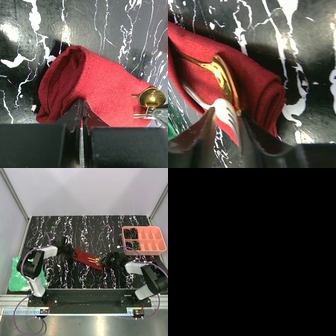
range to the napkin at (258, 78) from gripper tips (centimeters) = 4.6
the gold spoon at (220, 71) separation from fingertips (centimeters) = 3.7
